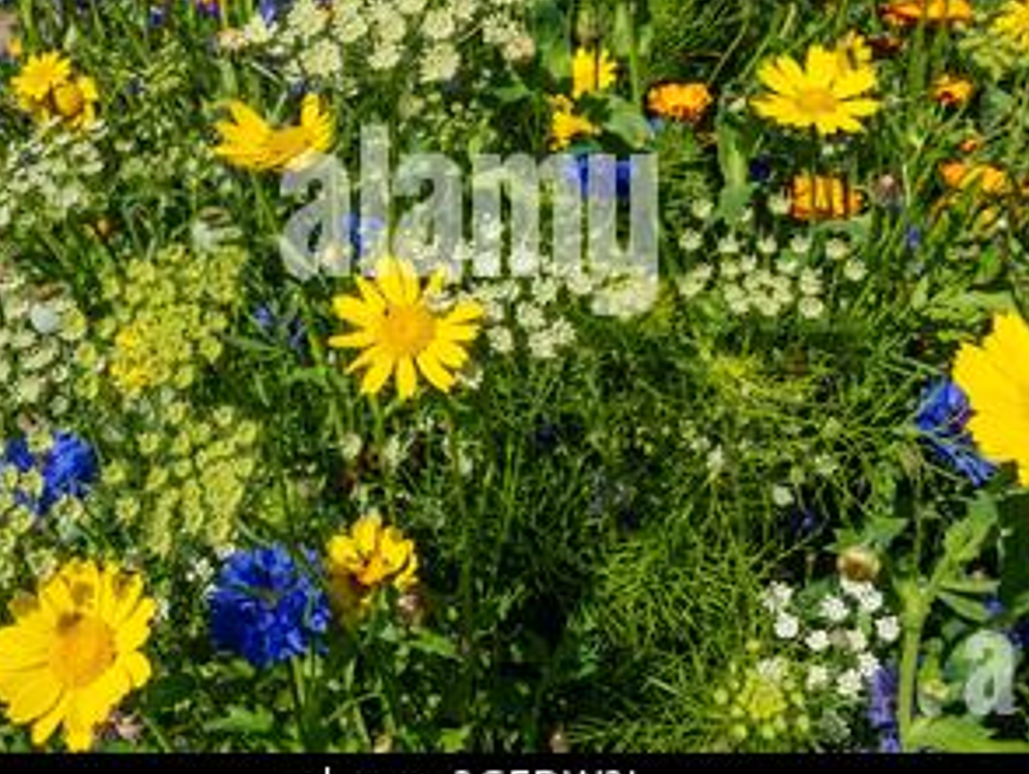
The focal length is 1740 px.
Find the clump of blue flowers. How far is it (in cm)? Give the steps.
Pixel: (267, 604)
Edge pixels: (208, 611), (327, 600)
Span in the image = √((327 − 208)² + (611 − 600)²) = 120 px
Physical span ≈ 3.8 cm
Distance from the camera = focal length × physical span / span in the image = 1740 × 3.8 / 120 = 55.1 cm
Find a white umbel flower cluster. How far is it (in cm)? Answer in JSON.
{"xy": [400, 8], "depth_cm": 60.6}
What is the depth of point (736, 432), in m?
0.635
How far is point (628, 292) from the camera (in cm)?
60.1
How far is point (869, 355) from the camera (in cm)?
67.9
